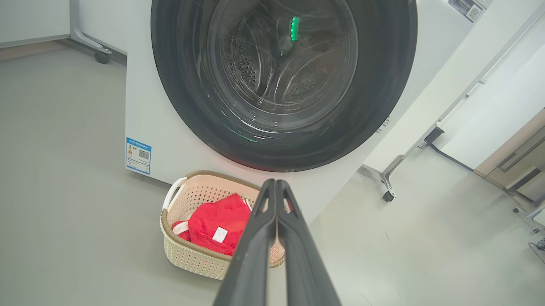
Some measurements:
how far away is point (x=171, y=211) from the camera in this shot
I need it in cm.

45.7 centimeters.

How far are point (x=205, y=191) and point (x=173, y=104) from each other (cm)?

24.1 centimeters.

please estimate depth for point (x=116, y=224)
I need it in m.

0.464 meters.

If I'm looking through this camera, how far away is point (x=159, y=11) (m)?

0.364 meters.

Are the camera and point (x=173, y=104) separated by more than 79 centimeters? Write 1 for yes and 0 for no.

0

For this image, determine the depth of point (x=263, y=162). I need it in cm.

51.3 centimeters.

